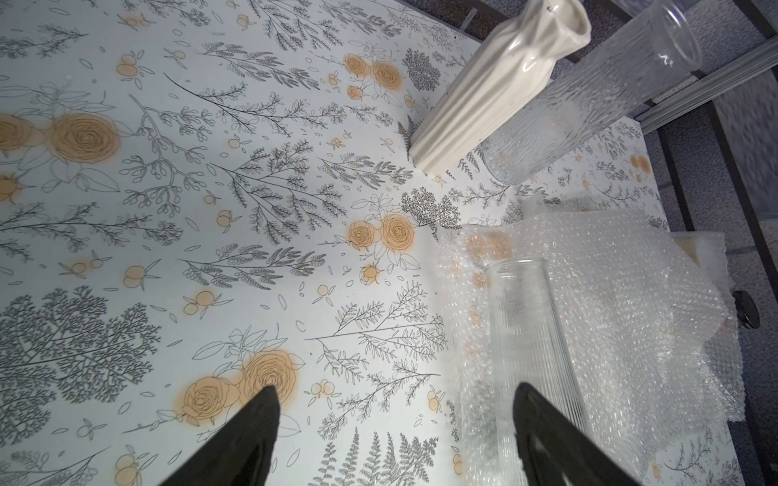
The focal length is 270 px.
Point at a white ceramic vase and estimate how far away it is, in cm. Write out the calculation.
Position in the image: (506, 73)
Edge pixels: (471, 58), (521, 107)
Apparent size = √((521 − 471)² + (107 − 58)²) = 70 px
True size ≈ 5.5 cm
Depth = focal length × true size / apparent size = 270 × 5.5 / 70 = 21.2 cm
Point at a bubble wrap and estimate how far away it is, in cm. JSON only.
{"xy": [649, 328], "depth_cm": 38.2}
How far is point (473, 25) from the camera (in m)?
0.464
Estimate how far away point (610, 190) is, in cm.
50.9
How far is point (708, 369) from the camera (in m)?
0.452
